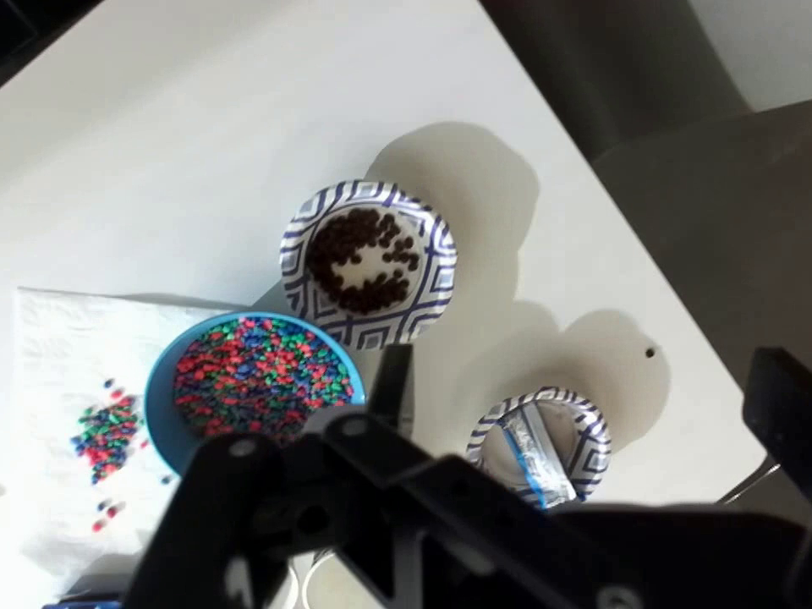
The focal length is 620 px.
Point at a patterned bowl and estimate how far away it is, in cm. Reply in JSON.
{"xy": [379, 328], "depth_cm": 55.8}
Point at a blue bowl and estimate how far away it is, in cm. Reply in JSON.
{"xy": [176, 441], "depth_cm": 52.5}
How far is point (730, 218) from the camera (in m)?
1.456
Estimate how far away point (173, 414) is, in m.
0.528
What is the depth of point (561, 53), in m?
0.813
